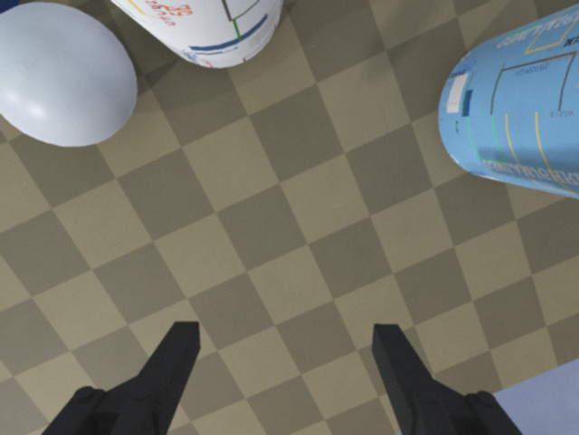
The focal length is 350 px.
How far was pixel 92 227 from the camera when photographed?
197 millimetres

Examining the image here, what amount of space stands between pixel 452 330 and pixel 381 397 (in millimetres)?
65

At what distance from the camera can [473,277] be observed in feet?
0.716

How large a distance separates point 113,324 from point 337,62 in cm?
19.8

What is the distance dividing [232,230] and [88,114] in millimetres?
92

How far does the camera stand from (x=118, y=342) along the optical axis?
0.215 metres

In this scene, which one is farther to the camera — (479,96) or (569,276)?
(569,276)

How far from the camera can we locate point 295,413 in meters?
0.235

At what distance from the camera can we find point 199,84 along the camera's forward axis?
0.182 m

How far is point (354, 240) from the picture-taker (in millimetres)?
208

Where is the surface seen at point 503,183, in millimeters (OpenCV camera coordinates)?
(124, -20, 205)

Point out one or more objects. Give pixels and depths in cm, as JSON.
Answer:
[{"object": "ball", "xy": [63, 75], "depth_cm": 12.8}]

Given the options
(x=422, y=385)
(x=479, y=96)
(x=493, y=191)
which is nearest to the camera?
(x=422, y=385)

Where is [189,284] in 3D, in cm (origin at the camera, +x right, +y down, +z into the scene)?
(-5.9, 3.9, 20.8)

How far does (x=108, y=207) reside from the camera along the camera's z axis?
0.638ft

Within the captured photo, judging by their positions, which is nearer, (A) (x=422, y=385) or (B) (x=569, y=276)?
(A) (x=422, y=385)

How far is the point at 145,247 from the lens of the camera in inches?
7.93

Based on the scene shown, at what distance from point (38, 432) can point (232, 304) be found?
15.4cm
